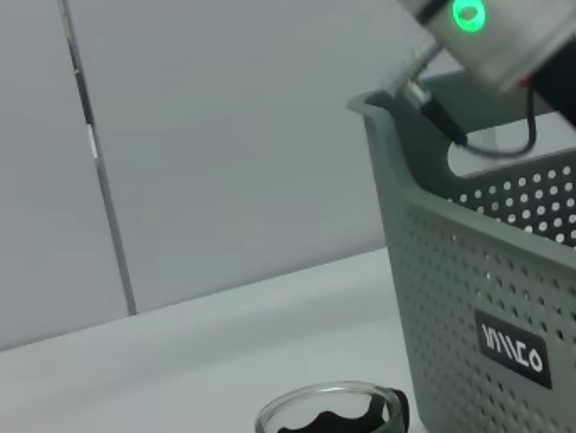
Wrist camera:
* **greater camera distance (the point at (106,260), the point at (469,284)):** the point at (106,260)
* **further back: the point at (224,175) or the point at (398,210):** the point at (224,175)
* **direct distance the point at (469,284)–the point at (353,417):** 14 cm
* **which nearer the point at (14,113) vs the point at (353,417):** the point at (353,417)
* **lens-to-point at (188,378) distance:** 75 cm
